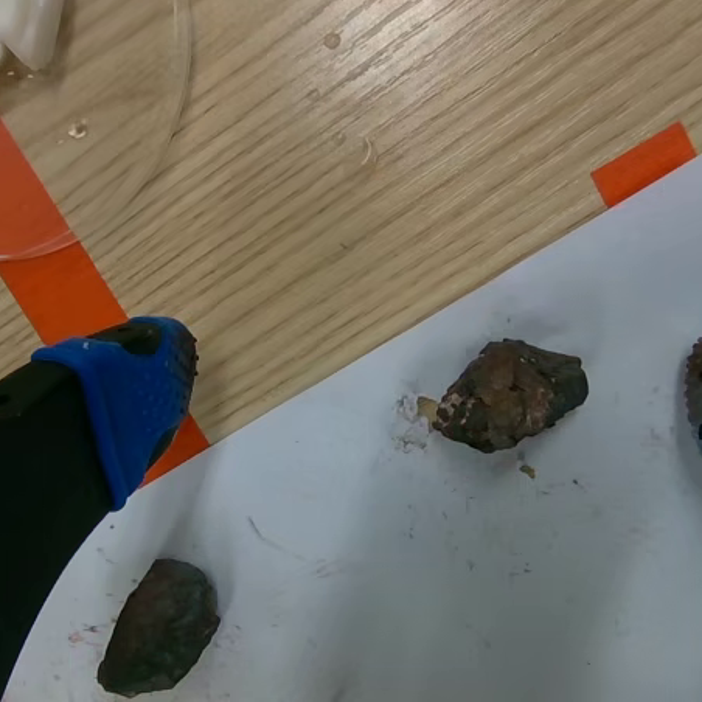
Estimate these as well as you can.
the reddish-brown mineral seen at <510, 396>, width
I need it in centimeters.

1.8 cm

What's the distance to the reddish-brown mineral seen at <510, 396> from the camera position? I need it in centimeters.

10.8 cm

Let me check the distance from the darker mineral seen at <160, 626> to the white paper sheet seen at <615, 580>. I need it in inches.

3.7 in

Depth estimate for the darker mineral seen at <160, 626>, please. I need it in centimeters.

12.2 cm

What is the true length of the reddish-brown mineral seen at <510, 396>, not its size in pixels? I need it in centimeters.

2.7 cm

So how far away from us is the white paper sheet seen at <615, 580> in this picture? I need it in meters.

0.128 m

